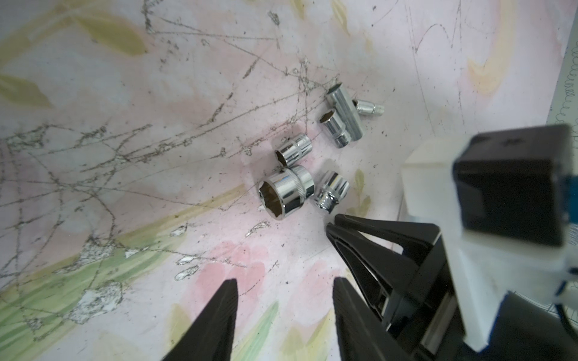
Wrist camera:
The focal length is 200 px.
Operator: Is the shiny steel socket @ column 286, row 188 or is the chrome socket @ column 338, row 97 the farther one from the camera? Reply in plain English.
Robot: Comparing the chrome socket @ column 338, row 97 and the shiny steel socket @ column 286, row 188, the more distant object is the chrome socket.
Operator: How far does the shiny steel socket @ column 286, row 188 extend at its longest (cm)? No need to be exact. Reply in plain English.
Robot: The real-world length of the shiny steel socket @ column 286, row 188 comes to approximately 4 cm.
